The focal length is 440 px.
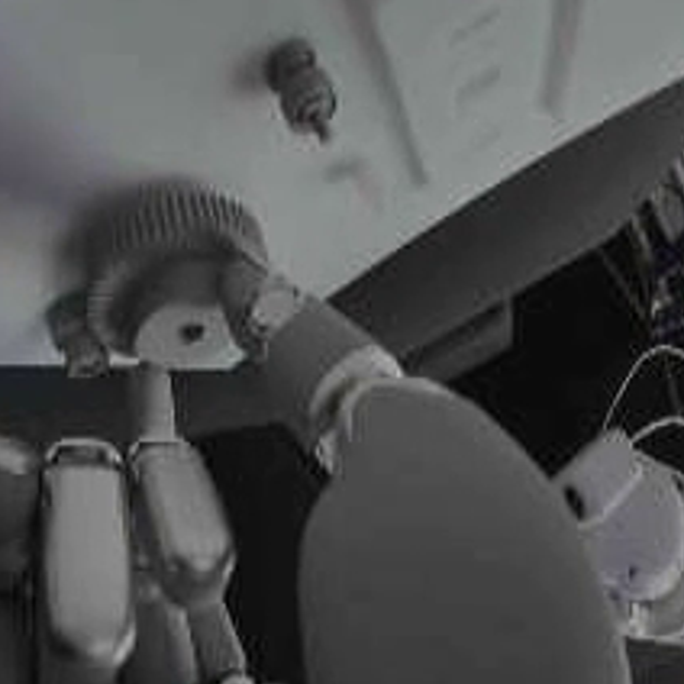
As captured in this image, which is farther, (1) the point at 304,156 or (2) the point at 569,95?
(2) the point at 569,95

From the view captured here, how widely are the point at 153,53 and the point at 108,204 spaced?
0.043 m

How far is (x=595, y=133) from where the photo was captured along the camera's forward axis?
0.249m

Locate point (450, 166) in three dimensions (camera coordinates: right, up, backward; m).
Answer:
(0.049, 0.063, -0.190)

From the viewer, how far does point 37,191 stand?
0.088m

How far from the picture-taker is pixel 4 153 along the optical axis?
0.242 feet

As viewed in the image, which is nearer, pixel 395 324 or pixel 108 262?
pixel 108 262

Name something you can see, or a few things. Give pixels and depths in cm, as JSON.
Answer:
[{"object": "grey gear", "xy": [172, 272], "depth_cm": 11.5}]

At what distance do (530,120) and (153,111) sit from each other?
0.162 metres

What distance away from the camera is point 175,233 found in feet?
0.365

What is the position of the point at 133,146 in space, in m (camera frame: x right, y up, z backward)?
(-0.050, 0.041, -0.098)

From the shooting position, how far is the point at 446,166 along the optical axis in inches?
7.35

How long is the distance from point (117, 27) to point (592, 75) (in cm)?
18.5

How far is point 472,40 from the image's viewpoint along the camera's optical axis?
0.381 ft

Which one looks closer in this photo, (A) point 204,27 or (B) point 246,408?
(A) point 204,27

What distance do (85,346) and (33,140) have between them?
0.219ft

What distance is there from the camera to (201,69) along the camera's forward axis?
9.1cm

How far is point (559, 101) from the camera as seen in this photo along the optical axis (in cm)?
17.3
